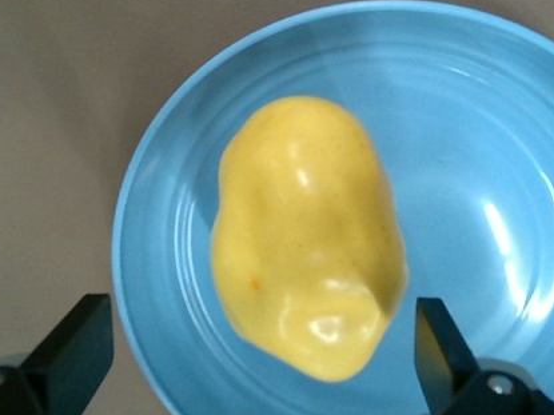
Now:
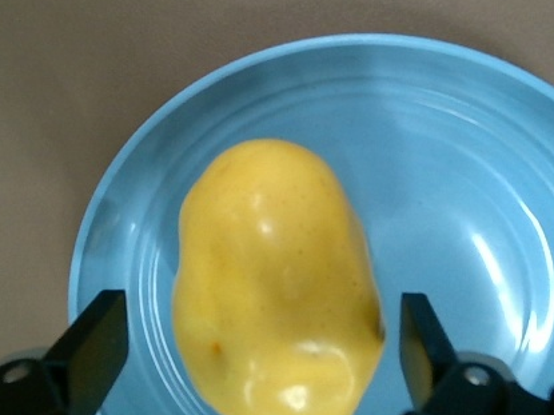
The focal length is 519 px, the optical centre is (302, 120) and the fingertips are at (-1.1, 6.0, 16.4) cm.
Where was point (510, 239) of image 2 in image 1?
[523, 197]
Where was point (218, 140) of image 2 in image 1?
[253, 99]
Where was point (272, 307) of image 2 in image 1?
[308, 245]
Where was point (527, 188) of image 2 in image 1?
[541, 150]
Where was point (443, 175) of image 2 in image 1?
[462, 136]
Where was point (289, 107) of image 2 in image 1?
[321, 68]
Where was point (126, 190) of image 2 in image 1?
[164, 146]
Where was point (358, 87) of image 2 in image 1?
[387, 50]
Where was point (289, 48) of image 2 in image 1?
[324, 12]
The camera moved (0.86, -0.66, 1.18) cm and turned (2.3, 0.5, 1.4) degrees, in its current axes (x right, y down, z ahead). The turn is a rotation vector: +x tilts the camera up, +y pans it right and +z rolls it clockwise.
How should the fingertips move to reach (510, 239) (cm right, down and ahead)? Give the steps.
Same point in image 1: (523, 197)
Lens distortion: small
With the camera's turn undone = (523, 197) rotated by (-2.3, -0.5, -1.4) degrees = (521, 213)
Parallax in y = 213 - 239 = -26 px
Pixels from centre = 213 - 120 = 93 px
Depth = (focal length * move down - pixels from centre * move ahead) / parallax = (519 * (-0.66) - 93 * 1.18) / (-26) = (-342.54 - 109.74) / (-26) = -452.28 / (-26) = 17.4 cm
Right of the camera = (x - centre x) * depth / focal length = (510 - 302) * 17.4 / 519 = 7.0 cm
Down from the camera = (y - centre y) * depth / focal length = (239 - 120) * 17.4 / 519 = 4.0 cm
From the fingertips = (right, down, depth) - fingertips = (7.0, 4.0, 17.4) - (-1.1, 6.0, 16.4) = (8.1, -2.0, 1.0) cm
If I closed now, would that point be between the fingertips? no
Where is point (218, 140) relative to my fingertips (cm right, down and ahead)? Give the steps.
Same point in image 1: (253, 99)
Lens distortion: small
With the camera's turn undone = (253, 99) rotated by (-2.3, -0.5, -1.4) degrees = (248, 121)
Parallax in x = 248 - 218 = 30 px
Pixels from centre = 248 - 302 = -54 px
Depth = (focal length * move right - pixels from centre * move ahead) / parallax = (519 * 0.86 - (-54) * 1.18) / 30 = (446.34 - (-63.72)) / 30 = 510.06 / 30 = 17.0 cm
Right of the camera = (x - centre x) * depth / focal length = (218 - 302) * 17.0 / 519 = -2.8 cm
Down from the camera = (y - centre y) * depth / focal length = (140 - 120) * 17.0 / 519 = 0.7 cm
From the fingertips = (right, down, depth) - fingertips = (-2.8, 0.7, 17.0) - (-1.1, 6.0, 16.4) = (-1.7, -5.3, 0.6) cm
If I closed now, would that point be between the fingertips? no
